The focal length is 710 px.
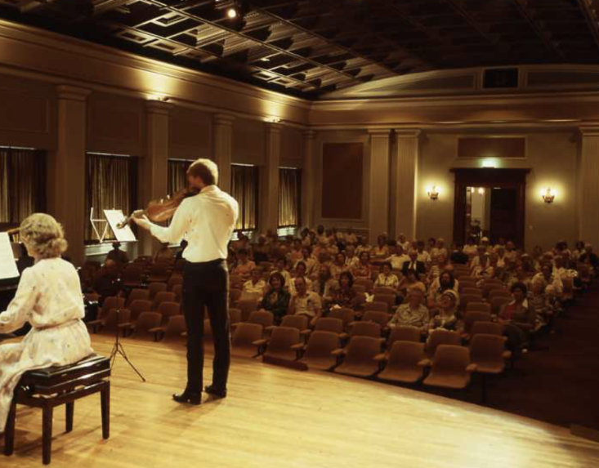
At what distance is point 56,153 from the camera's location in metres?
12.6

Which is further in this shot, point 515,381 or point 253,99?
point 253,99

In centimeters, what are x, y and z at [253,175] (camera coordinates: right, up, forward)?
(-127, 164, 1960)

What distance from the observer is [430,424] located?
5.20 m

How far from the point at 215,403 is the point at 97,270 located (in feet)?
23.3

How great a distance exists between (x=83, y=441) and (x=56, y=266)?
117 centimetres

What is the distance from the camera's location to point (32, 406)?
13.6ft

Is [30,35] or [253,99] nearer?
[30,35]

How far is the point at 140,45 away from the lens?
14.2m

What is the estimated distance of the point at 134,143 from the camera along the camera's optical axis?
47.9ft

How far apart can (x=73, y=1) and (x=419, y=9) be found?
649 centimetres

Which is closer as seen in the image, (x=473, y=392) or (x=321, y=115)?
(x=473, y=392)

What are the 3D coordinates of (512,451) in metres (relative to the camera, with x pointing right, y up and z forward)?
(1.36, -1.38, 4.67)

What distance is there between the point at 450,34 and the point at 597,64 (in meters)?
5.26

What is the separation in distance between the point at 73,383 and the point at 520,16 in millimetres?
12660

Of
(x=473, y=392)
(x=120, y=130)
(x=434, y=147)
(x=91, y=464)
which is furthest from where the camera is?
(x=434, y=147)

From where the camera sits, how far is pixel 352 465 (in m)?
4.35

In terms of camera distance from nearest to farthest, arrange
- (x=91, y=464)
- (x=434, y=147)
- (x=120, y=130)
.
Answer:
(x=91, y=464) < (x=120, y=130) < (x=434, y=147)

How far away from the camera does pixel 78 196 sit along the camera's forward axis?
13003 mm

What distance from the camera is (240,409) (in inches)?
211

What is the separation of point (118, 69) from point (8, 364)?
10.5 meters

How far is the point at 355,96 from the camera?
21.2 m

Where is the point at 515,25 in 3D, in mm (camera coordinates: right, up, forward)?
(4633, 4475, 15002)
